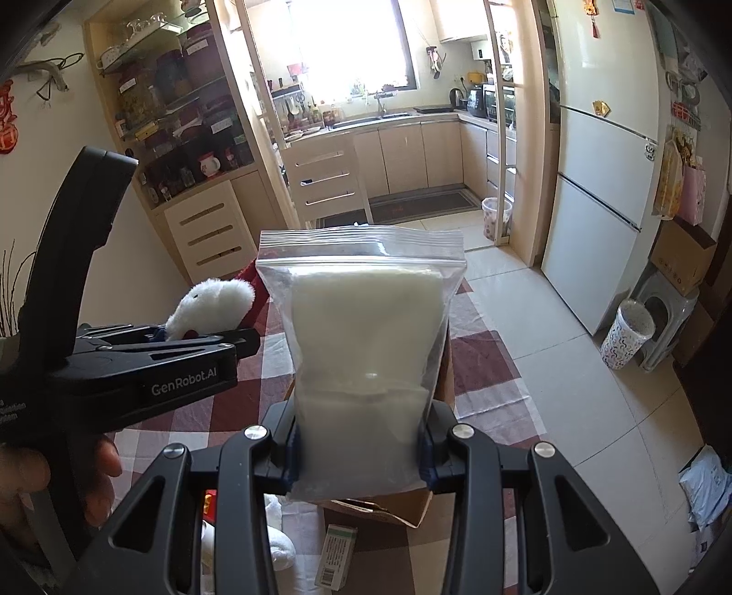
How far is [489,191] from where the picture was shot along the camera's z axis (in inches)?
79.96

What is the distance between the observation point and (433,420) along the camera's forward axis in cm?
8.6

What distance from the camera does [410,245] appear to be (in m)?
0.096

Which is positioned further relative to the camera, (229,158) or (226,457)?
(229,158)

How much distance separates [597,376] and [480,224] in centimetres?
144.2

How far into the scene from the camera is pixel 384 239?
9.7 cm

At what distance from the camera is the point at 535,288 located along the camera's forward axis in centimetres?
144.7

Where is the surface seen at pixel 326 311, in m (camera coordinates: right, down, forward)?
(-0.011, 0.002, 0.083)

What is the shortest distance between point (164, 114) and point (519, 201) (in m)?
2.008

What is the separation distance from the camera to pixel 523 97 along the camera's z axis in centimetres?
102.2

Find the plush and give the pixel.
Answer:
(211, 306)

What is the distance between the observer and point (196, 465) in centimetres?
6.0

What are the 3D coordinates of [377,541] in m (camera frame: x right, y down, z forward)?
(0.019, 0.307, 0.266)

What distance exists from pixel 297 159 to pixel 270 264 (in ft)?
4.330

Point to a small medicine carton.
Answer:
[336, 555]

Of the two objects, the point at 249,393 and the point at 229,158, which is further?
the point at 229,158

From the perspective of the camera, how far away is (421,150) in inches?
88.12

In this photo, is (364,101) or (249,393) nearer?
(249,393)

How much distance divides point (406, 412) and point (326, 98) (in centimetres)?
286.6
